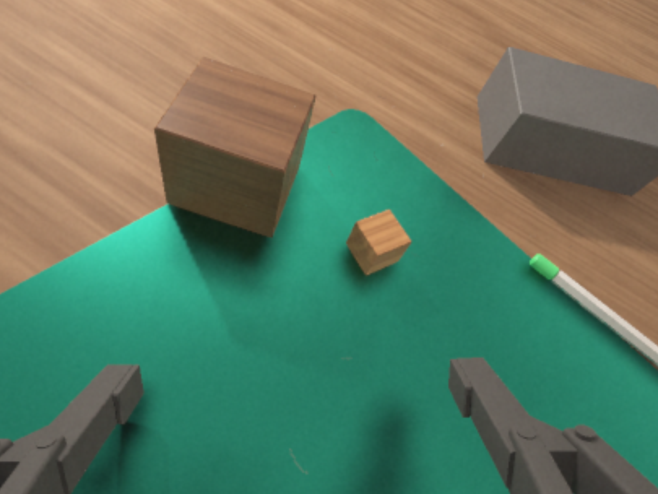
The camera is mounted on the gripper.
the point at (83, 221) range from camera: 194 mm
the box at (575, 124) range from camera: 240 mm
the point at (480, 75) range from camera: 313 mm
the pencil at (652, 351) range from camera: 215 mm
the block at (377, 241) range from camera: 197 mm
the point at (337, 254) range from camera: 212 mm
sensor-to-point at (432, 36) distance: 325 mm
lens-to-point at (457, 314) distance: 209 mm
